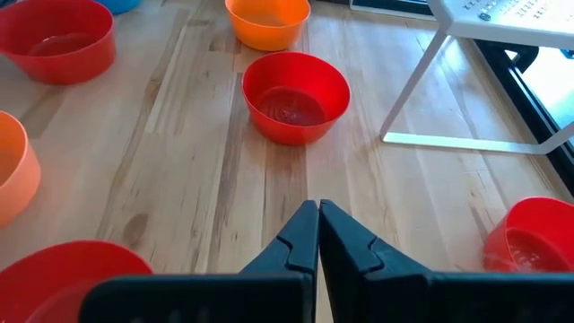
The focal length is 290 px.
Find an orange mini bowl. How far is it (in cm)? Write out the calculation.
Location: (265, 30)
Edge pixels: (232, 25), (302, 25)
Size in pixels = 302 − 232 = 70 px
Real size ≈ 9.4 cm
Depth = focal length × real size ÷ size in pixels = 290 × 9.4 ÷ 70 = 38.9 cm
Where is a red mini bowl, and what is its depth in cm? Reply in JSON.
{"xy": [296, 88], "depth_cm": 37.3}
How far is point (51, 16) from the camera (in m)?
0.354
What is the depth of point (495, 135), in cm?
38.2
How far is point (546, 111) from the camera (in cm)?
39.8
